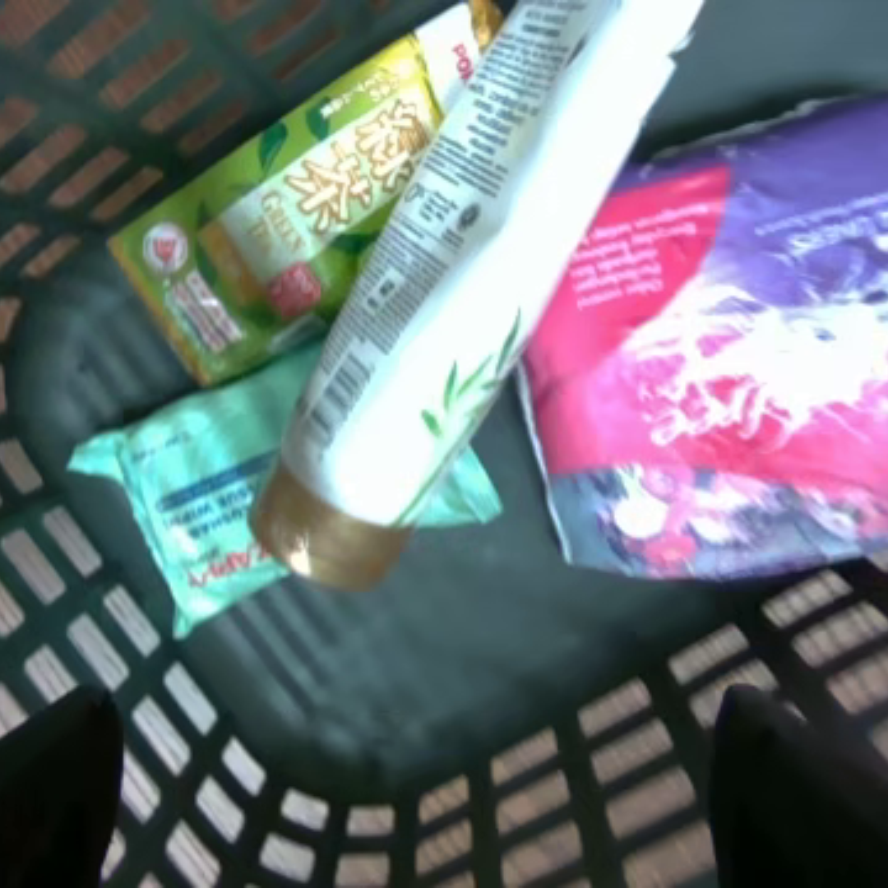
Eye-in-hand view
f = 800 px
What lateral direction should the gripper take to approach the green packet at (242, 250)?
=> left
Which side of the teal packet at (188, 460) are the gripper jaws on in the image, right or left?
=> right
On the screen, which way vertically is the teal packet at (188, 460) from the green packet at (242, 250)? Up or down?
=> down
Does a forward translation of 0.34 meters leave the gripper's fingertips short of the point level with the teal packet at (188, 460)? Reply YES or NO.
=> NO
